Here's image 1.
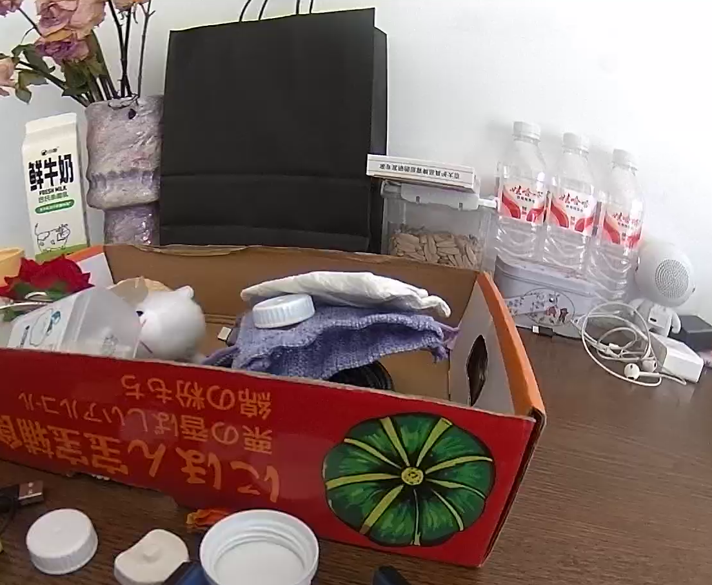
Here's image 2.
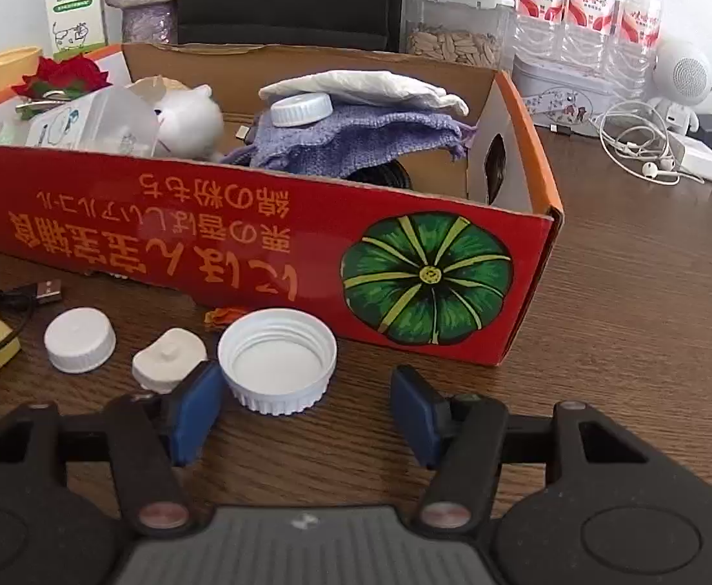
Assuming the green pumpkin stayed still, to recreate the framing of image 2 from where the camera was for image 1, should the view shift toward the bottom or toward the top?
Toward the bottom.
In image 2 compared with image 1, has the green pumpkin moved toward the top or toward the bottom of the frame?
Toward the top.
